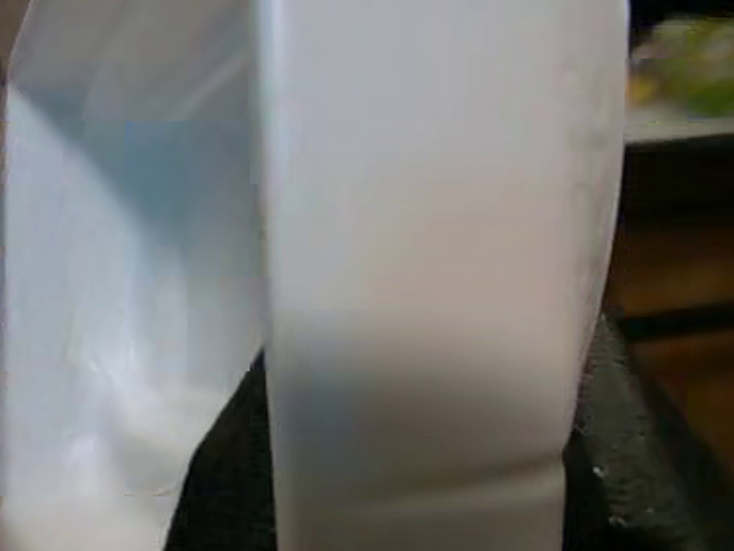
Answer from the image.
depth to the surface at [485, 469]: 6.1 centimetres.
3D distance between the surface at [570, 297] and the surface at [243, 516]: 3.1 centimetres.
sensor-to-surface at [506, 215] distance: 5.9 centimetres.
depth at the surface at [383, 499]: 5.9 centimetres.
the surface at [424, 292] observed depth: 5.8 centimetres.
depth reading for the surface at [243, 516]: 6.4 centimetres.
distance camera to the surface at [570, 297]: 6.3 centimetres.
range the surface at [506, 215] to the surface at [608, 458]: 2.0 centimetres.
